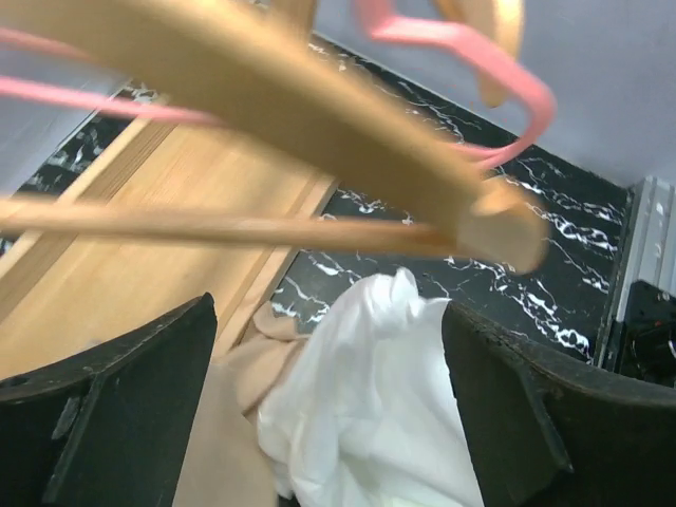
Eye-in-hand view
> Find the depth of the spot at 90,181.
44.2 centimeters.
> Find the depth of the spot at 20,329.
41.4 centimeters.
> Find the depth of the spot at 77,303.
43.2 centimeters.
